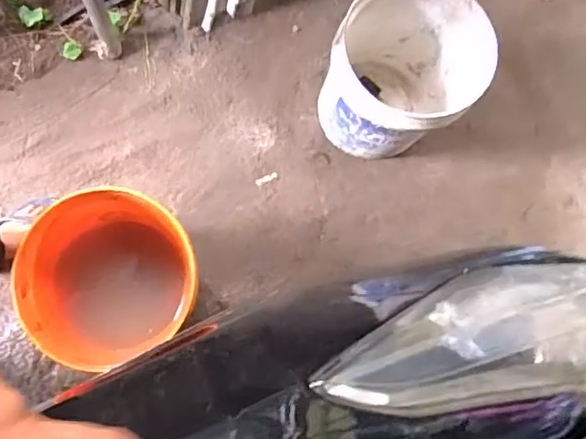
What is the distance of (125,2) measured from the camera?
1.342 m

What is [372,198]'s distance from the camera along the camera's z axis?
1368 mm

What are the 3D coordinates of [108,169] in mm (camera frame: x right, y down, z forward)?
(-437, -120, 1253)

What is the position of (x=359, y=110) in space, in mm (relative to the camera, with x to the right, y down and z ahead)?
(128, -228, 1172)

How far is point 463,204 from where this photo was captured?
4.579ft

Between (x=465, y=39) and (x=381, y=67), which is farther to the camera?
(x=381, y=67)

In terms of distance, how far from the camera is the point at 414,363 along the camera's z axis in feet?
1.551

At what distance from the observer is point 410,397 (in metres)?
0.458

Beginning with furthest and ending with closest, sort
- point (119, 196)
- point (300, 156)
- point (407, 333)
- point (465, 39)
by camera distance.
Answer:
point (300, 156) → point (465, 39) → point (119, 196) → point (407, 333)

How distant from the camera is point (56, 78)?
1.259 meters

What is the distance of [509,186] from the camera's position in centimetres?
142.6

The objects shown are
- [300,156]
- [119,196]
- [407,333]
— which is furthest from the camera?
[300,156]

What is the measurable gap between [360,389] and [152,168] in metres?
0.919

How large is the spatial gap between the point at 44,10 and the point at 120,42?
0.206 m

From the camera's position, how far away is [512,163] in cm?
144.6

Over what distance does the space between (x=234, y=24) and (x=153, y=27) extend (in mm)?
207

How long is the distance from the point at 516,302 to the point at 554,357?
0.168ft

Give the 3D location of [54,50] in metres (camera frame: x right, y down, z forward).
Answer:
(-0.601, -0.427, 1.295)

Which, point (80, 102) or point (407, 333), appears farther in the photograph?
point (80, 102)

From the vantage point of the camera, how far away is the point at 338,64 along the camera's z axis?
116.6 centimetres

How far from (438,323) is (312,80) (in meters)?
0.990

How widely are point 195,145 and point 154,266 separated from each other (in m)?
0.315

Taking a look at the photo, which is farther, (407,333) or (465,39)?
(465,39)
